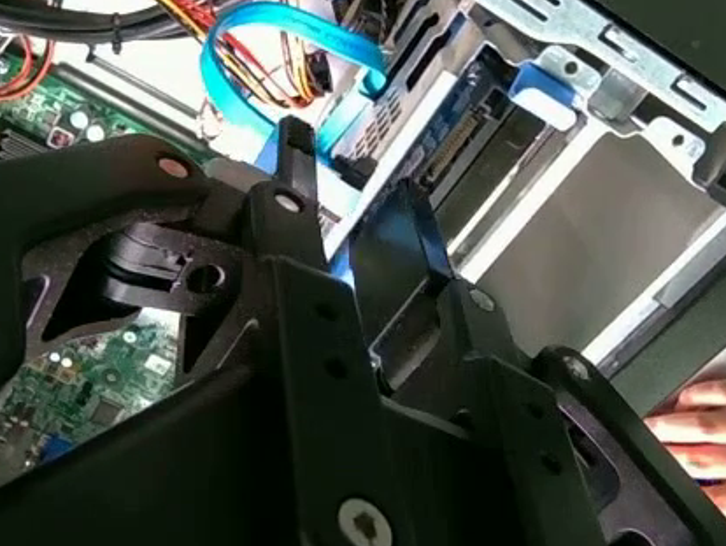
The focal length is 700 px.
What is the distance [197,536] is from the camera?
6.6 centimetres

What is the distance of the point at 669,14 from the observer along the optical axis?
0.496 feet

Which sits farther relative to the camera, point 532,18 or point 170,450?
point 532,18

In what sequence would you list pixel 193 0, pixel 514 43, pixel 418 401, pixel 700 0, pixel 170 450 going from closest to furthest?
pixel 170 450 < pixel 418 401 < pixel 700 0 < pixel 514 43 < pixel 193 0

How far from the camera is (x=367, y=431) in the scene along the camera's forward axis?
7.9 cm

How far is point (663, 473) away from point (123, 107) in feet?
0.94

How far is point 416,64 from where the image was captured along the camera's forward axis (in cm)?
22.2

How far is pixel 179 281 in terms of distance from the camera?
4.25 inches

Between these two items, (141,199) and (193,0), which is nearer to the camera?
(141,199)

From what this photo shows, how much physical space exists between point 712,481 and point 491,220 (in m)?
0.31

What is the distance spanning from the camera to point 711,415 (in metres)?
0.42

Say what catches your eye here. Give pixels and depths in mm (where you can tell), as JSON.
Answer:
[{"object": "cable", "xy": [279, 16]}, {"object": "disk", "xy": [456, 139], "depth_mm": 189}]

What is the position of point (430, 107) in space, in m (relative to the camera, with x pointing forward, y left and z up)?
(0.188, -0.018, 0.045)

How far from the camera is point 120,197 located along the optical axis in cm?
9.4

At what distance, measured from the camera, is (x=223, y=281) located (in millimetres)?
110

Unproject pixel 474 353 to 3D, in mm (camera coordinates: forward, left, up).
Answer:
(113, -18, -13)

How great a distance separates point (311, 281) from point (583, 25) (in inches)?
3.92

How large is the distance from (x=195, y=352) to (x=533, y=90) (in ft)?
0.35
